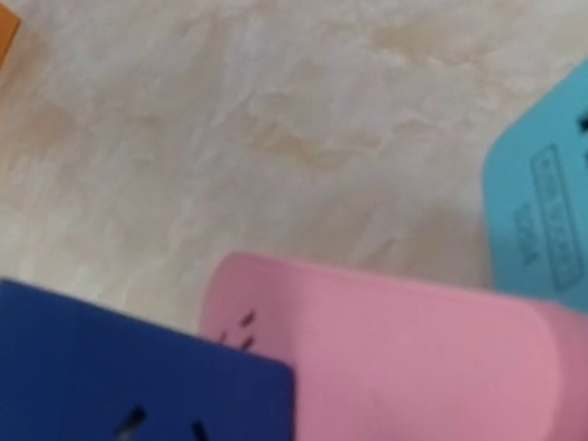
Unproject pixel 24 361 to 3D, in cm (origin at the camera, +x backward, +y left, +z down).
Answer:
(-12.6, 4.4, 2.3)

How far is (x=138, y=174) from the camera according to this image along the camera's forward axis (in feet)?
1.08

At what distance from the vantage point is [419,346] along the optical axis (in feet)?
0.40

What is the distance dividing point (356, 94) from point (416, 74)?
2.3 centimetres

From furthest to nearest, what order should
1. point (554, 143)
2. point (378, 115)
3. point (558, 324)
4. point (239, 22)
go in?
point (239, 22) → point (378, 115) → point (554, 143) → point (558, 324)

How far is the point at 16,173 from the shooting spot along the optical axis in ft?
1.34

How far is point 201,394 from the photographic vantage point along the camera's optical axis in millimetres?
138

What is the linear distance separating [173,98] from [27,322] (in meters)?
0.23

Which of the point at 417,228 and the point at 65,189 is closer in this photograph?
the point at 417,228

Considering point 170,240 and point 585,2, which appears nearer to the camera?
point 585,2

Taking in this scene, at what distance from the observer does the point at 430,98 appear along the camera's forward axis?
0.24 metres

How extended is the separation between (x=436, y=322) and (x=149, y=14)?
0.33 meters

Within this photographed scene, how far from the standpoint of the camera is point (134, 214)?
12.41 inches

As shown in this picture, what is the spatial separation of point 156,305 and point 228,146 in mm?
66

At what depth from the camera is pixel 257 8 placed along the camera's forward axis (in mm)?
343

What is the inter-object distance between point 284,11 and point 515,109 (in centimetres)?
13.8

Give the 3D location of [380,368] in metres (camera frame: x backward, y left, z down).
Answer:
(-0.128, -0.014, 0.024)

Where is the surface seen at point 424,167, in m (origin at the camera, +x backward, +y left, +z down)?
(-0.231, -0.038, -0.015)

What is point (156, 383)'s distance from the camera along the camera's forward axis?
136 millimetres

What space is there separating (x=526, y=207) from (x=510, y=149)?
0.02 metres

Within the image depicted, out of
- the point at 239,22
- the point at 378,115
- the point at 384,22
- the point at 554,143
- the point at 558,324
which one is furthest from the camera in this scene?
the point at 239,22

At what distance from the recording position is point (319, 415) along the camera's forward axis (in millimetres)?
139

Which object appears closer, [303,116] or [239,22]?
[303,116]
